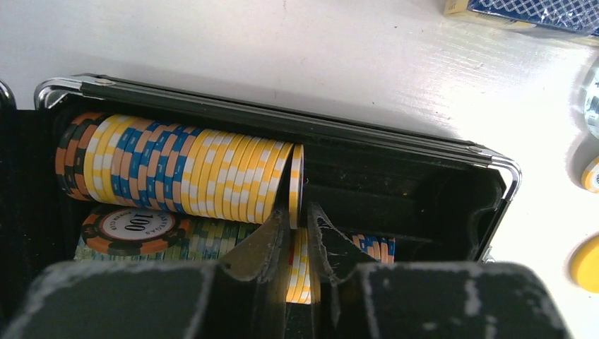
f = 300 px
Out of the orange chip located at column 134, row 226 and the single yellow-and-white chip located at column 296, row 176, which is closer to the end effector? single yellow-and-white chip
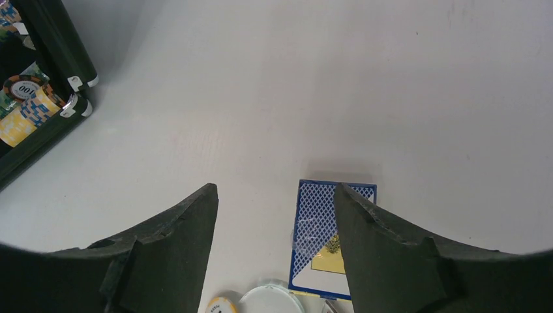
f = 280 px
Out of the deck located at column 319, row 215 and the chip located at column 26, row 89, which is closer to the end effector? deck
